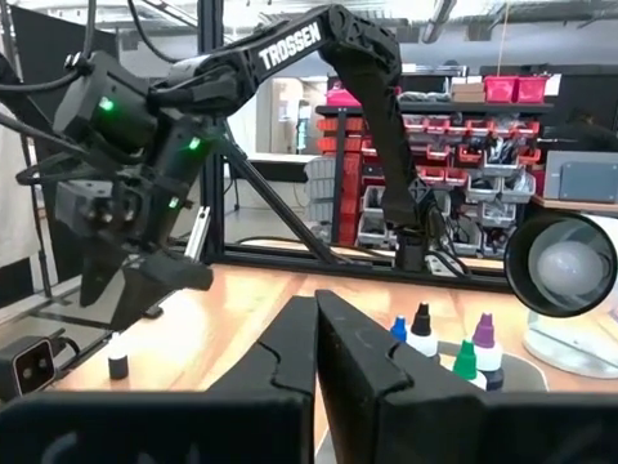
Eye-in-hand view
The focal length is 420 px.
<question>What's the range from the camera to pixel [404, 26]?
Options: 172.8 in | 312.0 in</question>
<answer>172.8 in</answer>
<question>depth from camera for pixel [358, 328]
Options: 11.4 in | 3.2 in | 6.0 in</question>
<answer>3.2 in</answer>
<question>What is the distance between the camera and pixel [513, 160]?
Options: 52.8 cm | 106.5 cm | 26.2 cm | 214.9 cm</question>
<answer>214.9 cm</answer>
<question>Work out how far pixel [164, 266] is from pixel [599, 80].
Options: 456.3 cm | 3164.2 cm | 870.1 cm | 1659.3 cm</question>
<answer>456.3 cm</answer>
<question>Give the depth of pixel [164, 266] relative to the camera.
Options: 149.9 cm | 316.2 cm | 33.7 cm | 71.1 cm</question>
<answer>33.7 cm</answer>
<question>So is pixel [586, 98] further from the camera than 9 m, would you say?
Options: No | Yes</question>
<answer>No</answer>
